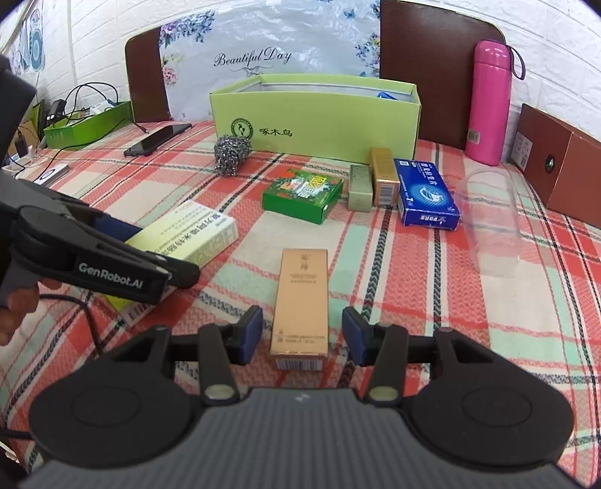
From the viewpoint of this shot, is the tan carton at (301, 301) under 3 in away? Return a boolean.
false
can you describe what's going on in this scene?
a black gripper is reaching over a table, with a slim tan box standing between its two fingertips. around it are more small boxes, a steel wool scrubber, a clear plastic cup, a pink flask and a phone. another gripper arm is visible on the left, near a pale yellow and white box.
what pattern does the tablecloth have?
plaid
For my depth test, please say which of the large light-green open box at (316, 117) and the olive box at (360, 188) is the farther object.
large light-green open box
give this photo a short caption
gripper lining up with a small box
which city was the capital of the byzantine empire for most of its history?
constantinople
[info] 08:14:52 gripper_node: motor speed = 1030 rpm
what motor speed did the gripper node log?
1030 rpm
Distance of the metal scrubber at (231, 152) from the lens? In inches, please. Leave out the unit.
12.2
